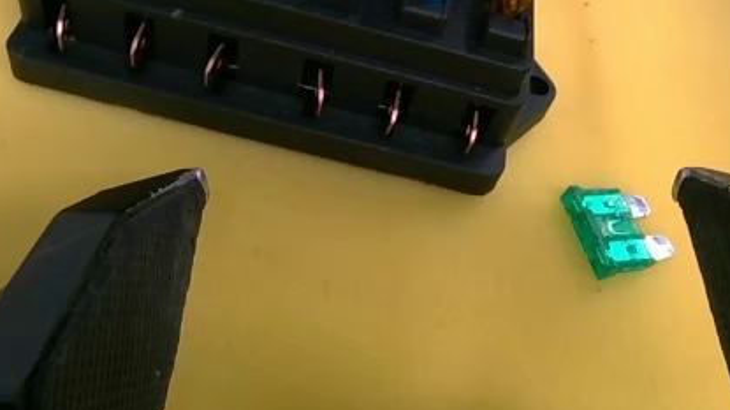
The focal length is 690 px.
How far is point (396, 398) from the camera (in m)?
0.103
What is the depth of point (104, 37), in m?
0.125
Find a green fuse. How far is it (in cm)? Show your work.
Pixel: (600, 213)
Edge pixels: (600, 189), (638, 270)
Apparent span = √((638 − 600)² + (270 − 189)²) = 89 px
Real span ≈ 1.7 cm
Distance = focal length × real span / apparent span = 690 × 1.7 / 89 = 13.2 cm
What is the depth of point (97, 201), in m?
0.079
